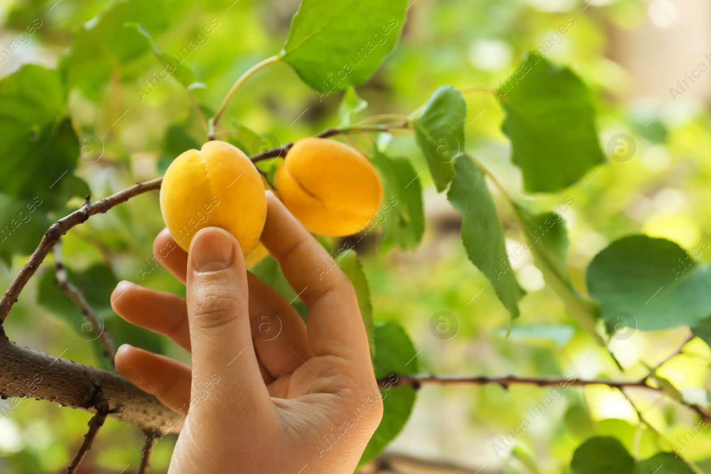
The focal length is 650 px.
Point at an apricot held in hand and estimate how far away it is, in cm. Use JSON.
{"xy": [213, 194], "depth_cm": 24.1}
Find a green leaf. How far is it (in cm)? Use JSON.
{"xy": [483, 232], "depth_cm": 28.4}
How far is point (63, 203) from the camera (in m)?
0.33
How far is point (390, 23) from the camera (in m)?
0.30
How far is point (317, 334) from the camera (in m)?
0.27
